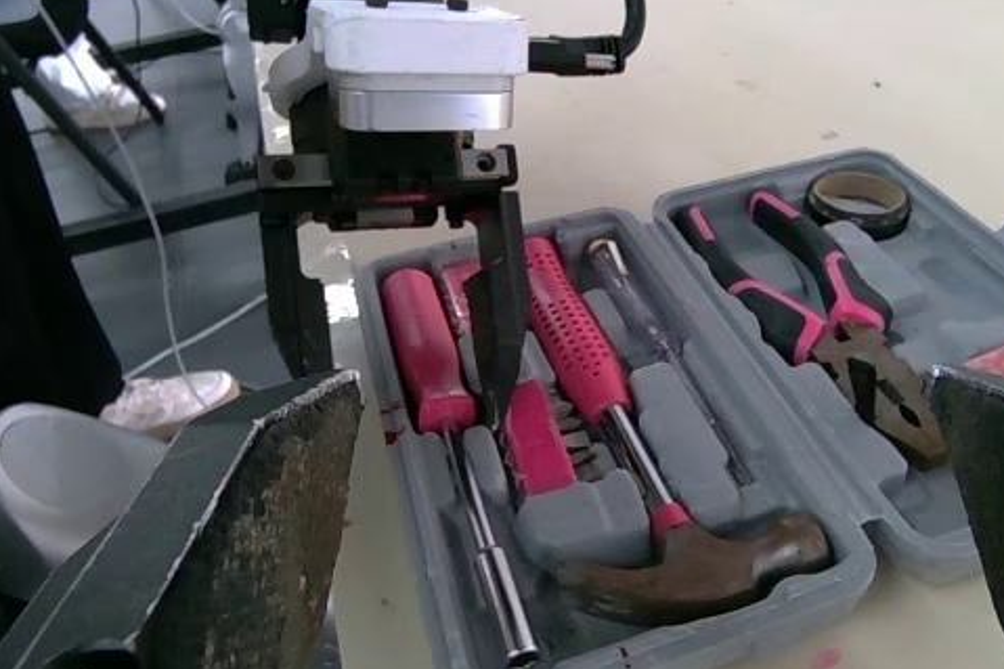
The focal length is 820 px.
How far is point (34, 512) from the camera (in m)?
0.35
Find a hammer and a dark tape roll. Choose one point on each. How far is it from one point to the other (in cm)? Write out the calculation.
Hammer: at (703, 575), depth: about 22.2 cm
Dark tape roll: at (833, 198), depth: about 35.8 cm
Difference across the image: about 15.0 cm
Depth difference = 35.8 - 22.2 = 13.6 cm
Total distance = sqrt(difference across the image^2 + depth difference^2) = sqrt(15.0^2 + 13.6^2) = 20.2 cm
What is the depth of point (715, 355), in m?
0.28
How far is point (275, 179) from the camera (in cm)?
23.5
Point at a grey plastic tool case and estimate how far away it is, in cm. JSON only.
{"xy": [969, 288], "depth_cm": 30.9}
